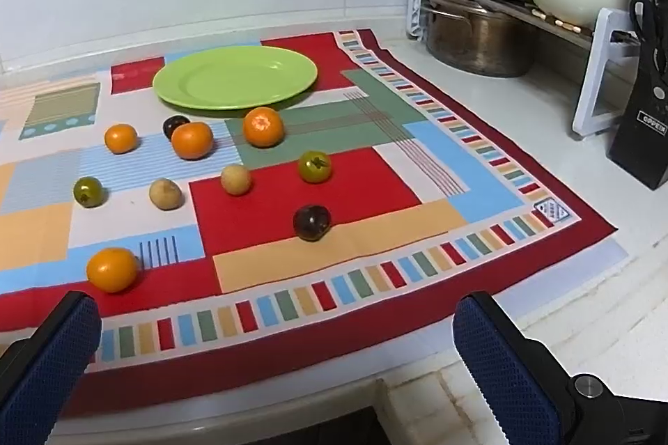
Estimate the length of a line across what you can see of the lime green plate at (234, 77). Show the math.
True size ≈ 22.0 cm
Edge pixels: (153, 86), (316, 69)
Apparent size = √((316 − 153)² + (86 − 69)²) = 164 px
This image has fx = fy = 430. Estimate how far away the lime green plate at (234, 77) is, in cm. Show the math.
Depth = focal length × true size ÷ apparent size = 430 × 22.0 ÷ 164 = 57.7 cm
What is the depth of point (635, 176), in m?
0.372
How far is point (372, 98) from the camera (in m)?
0.536
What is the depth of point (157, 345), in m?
0.248
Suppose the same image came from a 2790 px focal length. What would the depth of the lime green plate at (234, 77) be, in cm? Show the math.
Depth = focal length × true size ÷ apparent size = 2790 × 22.0 ÷ 164 = 374.3 cm
